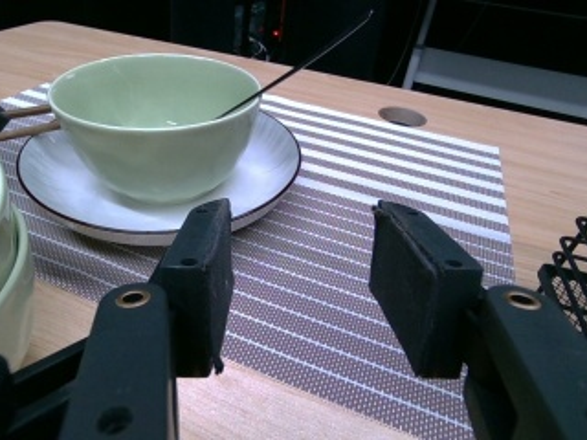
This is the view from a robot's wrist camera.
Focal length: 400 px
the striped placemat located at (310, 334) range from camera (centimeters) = 20
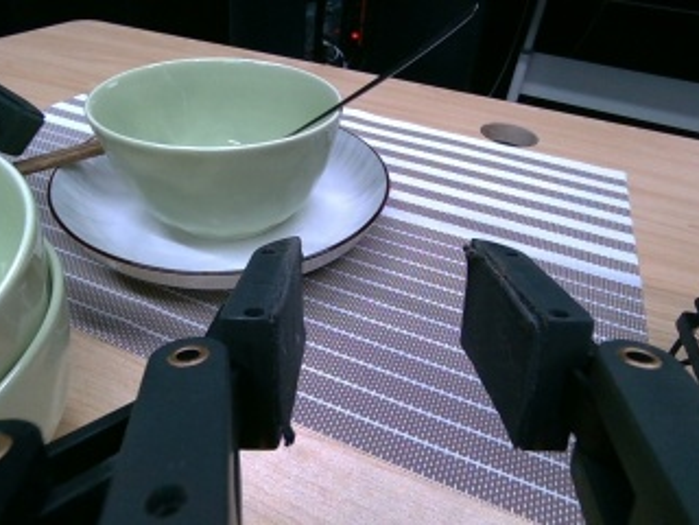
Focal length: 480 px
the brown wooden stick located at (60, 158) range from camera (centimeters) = 25
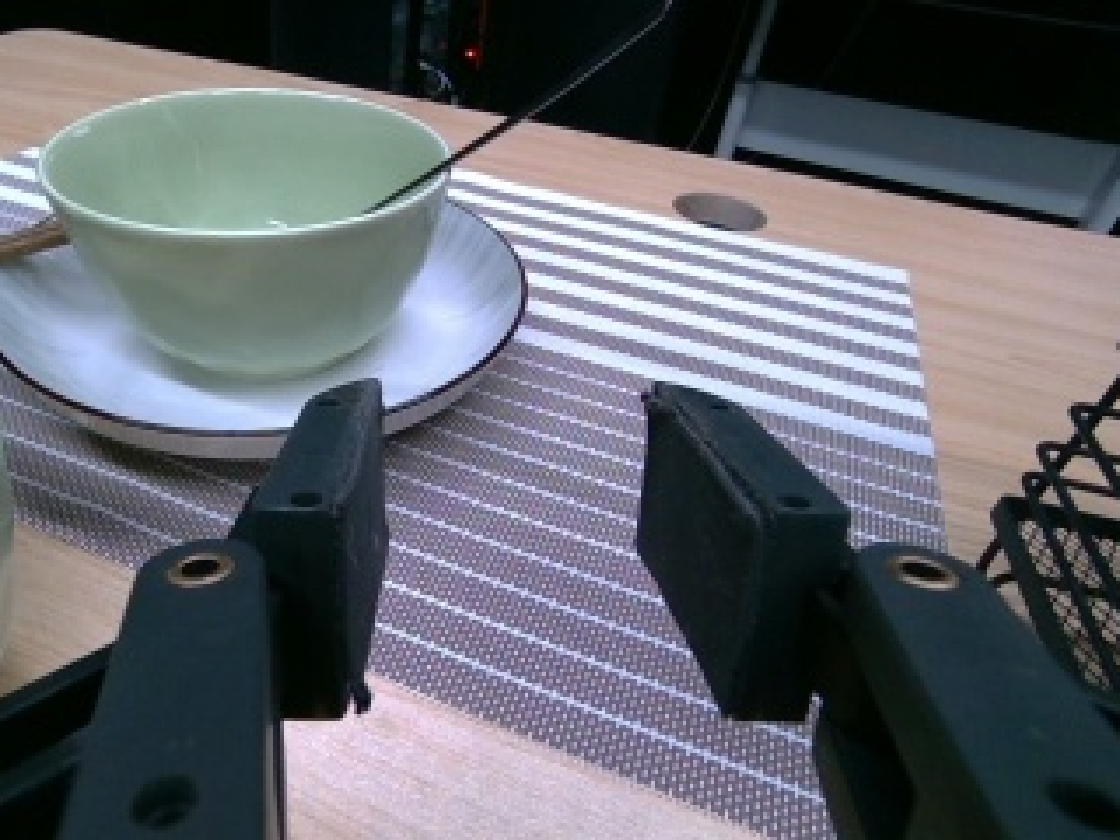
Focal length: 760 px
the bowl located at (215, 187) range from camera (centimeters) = 28
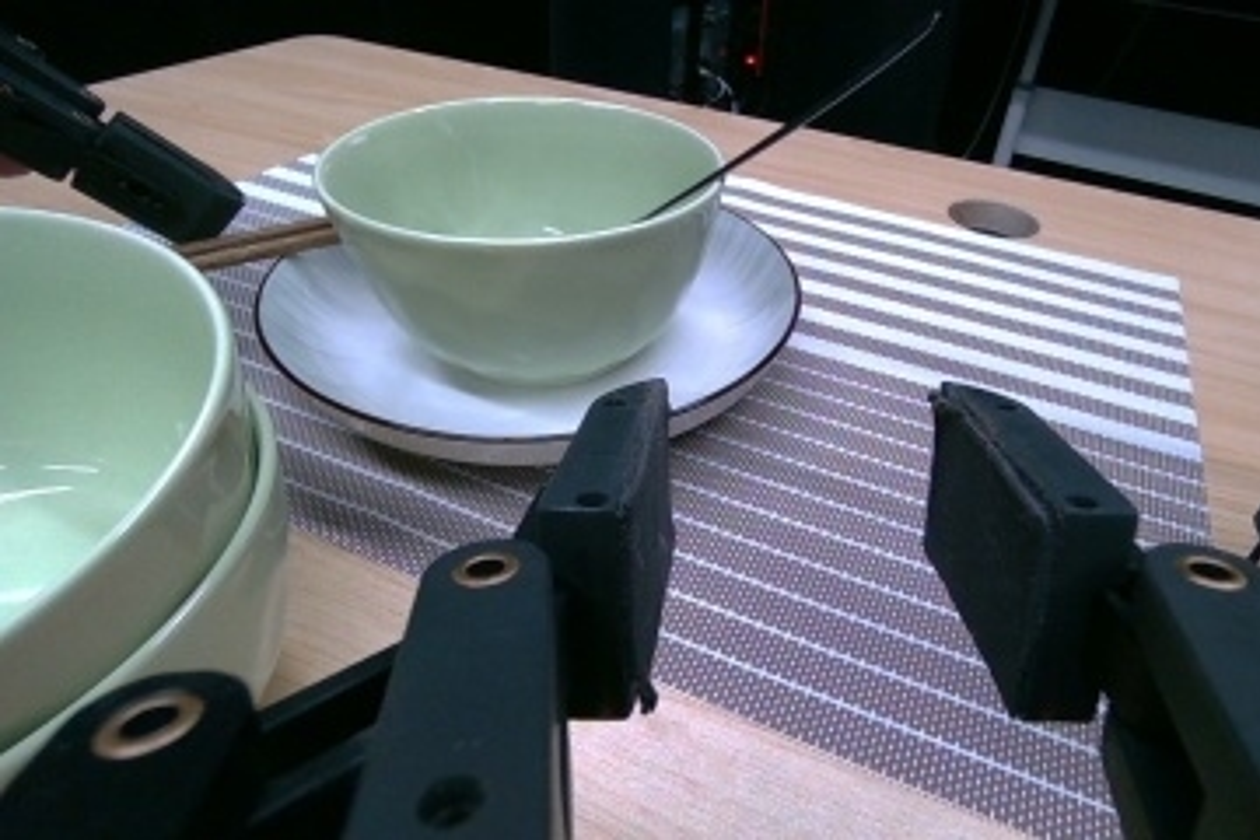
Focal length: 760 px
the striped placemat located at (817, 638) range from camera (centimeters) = 19
